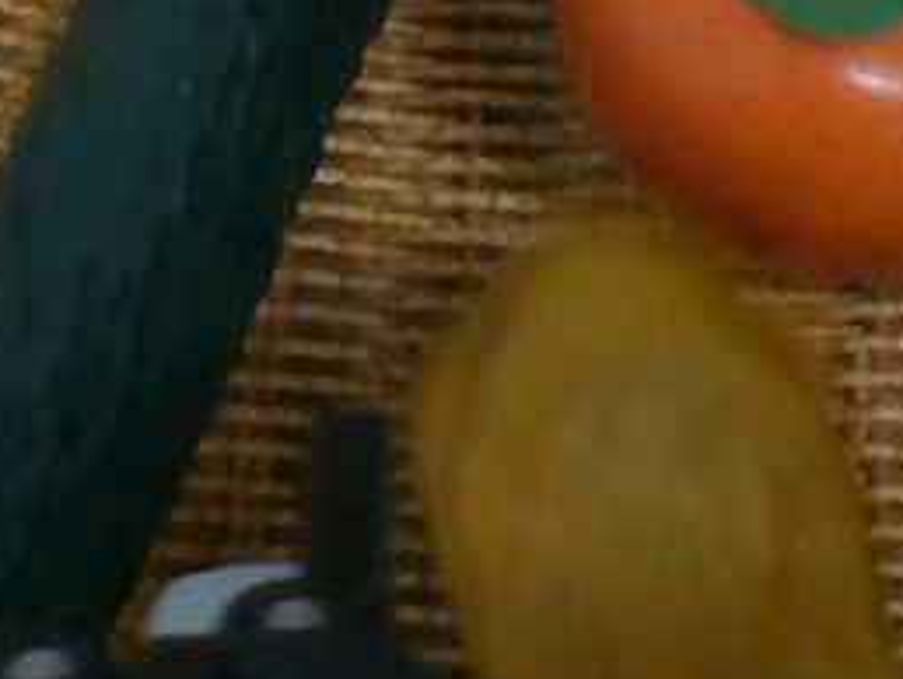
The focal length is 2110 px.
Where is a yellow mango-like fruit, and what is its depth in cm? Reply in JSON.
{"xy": [642, 505], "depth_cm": 25.8}
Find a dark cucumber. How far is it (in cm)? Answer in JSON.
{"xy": [92, 320], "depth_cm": 26.4}
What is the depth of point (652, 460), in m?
0.26
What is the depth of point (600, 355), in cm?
26.8
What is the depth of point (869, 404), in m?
0.29
